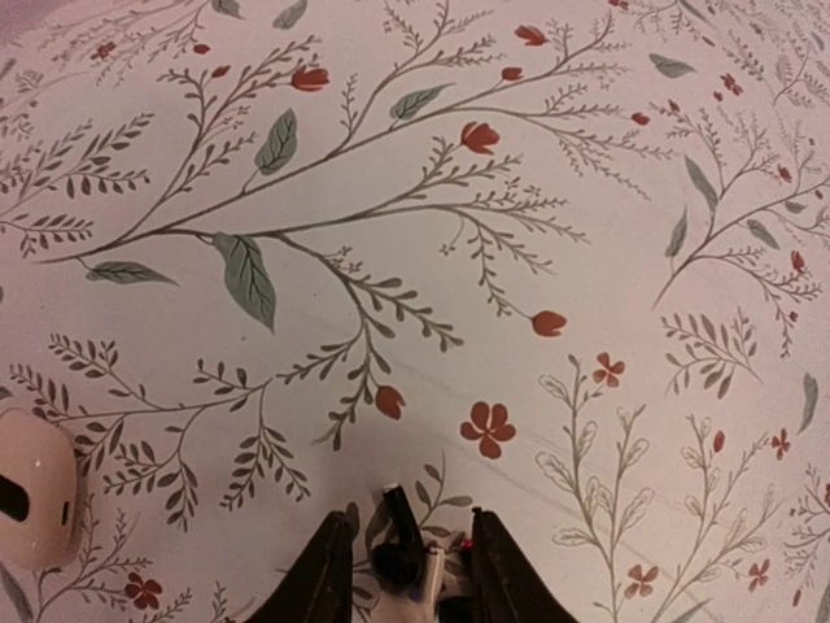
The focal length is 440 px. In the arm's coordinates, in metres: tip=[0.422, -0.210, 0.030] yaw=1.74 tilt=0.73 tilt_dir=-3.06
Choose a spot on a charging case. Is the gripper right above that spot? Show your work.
Charging case: at (39, 470)
Going straight down, the gripper lands at: (406, 509)
Offset right in the picture: about -0.115 m
Offset up in the picture: about 0.002 m
Picture right, in the arm's axes = (cos(yaw), sin(yaw)) = (cos(1.74), sin(1.74)) = (-0.168, 0.986)
Picture up, in the arm's axes = (-sin(yaw), cos(yaw)) = (-0.986, -0.168)
Move = offset right * picture right + offset up * picture up = -0.115 * (-0.168, 0.986) + 0.002 * (-0.986, -0.168) = (0.017, -0.114) m
Goal = tip + move = (0.422, -0.210) + (0.017, -0.114) = (0.439, -0.324) m
Length of the move = sqrt(0.017^2 + (-0.114)^2) = 0.115 m
Lined up (within 0.02 m)? 0.115 >= 0.02, so no
